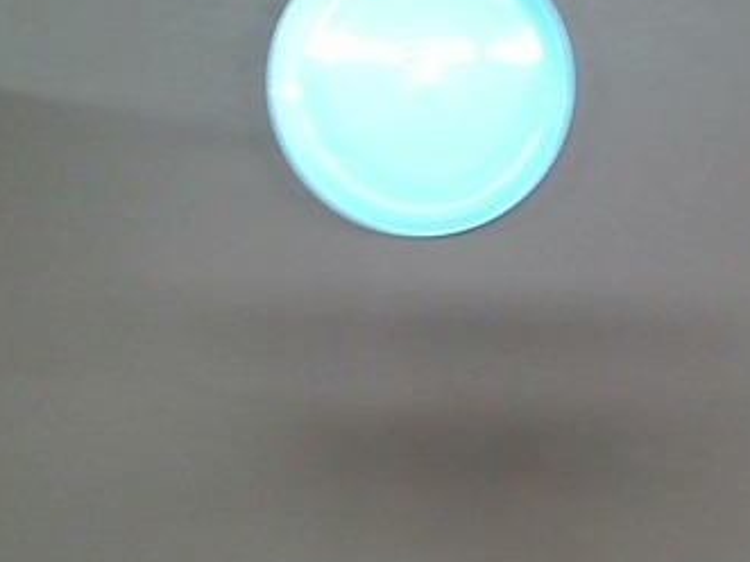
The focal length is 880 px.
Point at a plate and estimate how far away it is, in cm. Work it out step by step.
Pixel: (422, 64)
Endpoints: (268, 83), (574, 83)
Size in the image = 574 - 268 = 306 px
True size: about 19.1 cm
Distance = focal length * true size / size in the image = 880 * 19.1 / 306 = 54.9 cm
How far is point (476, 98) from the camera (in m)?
0.560
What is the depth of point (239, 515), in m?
0.606
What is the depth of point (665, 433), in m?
0.607
